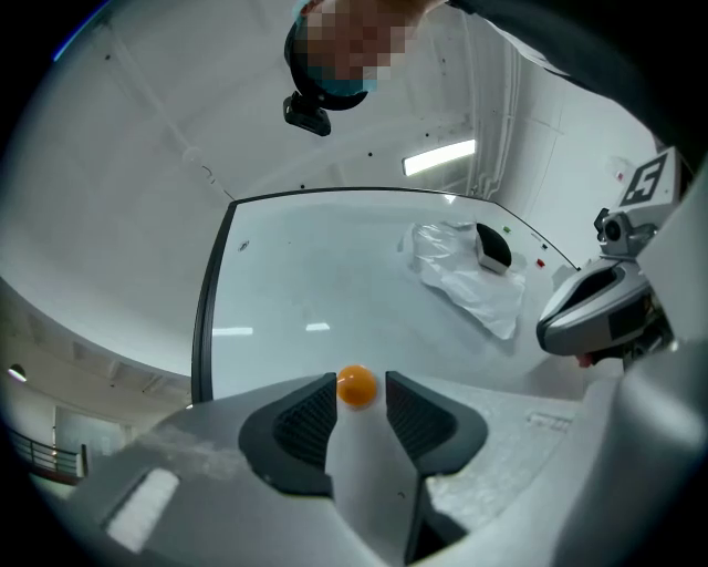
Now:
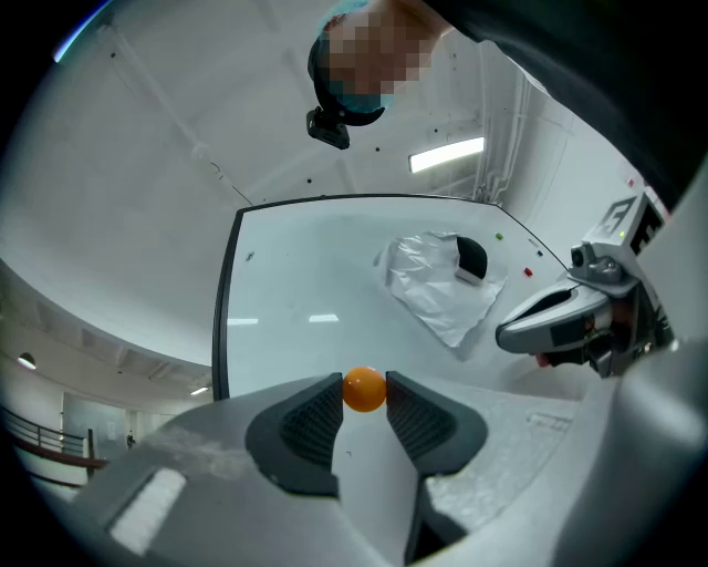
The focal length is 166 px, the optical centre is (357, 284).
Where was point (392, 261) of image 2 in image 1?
[416, 248]
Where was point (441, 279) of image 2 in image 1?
[468, 268]
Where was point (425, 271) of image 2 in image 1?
[451, 259]
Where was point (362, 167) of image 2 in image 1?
[355, 172]
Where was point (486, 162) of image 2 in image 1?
[477, 164]
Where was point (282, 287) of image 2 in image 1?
[284, 279]
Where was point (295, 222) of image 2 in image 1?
[296, 211]
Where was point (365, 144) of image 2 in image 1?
[357, 149]
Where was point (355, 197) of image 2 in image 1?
[359, 190]
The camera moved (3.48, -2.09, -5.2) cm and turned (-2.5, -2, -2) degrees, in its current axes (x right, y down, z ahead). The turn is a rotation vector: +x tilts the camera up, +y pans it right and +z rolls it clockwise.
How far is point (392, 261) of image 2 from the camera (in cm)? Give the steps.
Match in image 1: (416, 248)
Lens distortion: small
With the camera's turn undone = (416, 248) rotated by (2.5, 2, 2) degrees = (425, 242)
Parallax in x = 425 - 392 = 33 px
Pixels from centre = 425 - 357 = 68 px
Depth = (focal length × move right - pixels from centre × move ahead) / parallax = (166 × 3.48 - 68 × (-5.2)) / 33 = (577.68 - (-353.6)) / 33 = 931.28 / 33 = 28.2 cm
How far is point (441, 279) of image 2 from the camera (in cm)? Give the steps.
Match in image 1: (468, 268)
Lens distortion: too large to triangulate
Estimated depth ≈ 28.1 cm
